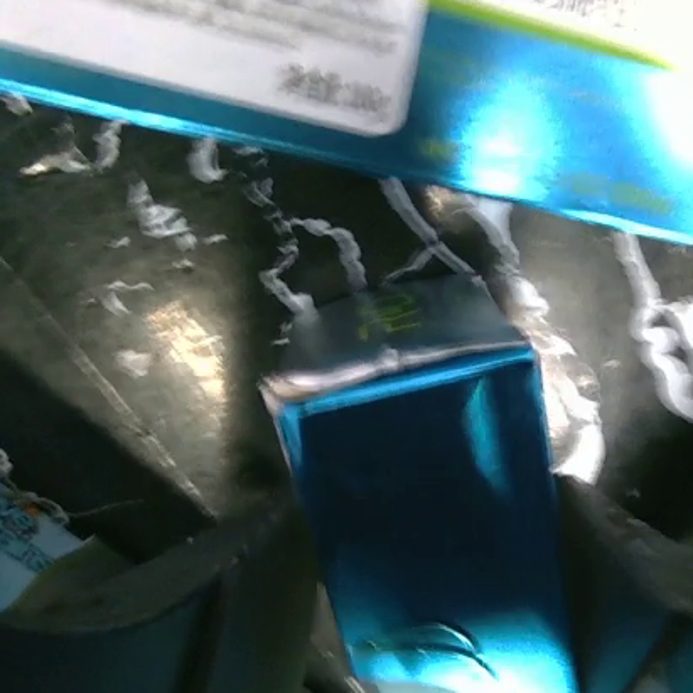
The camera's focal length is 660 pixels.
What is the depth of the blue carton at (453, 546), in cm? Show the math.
Physical span ≈ 3.7 cm
Endpoints: (322, 564), (557, 533)
Apparent span = √((557 - 322)² + (564 - 533)²) = 237 px
Depth = focal length × physical span / apparent span = 660 × 3.7 / 237 = 10.3 cm
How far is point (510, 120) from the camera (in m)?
0.091
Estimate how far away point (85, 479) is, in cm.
14.4
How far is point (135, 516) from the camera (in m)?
0.149
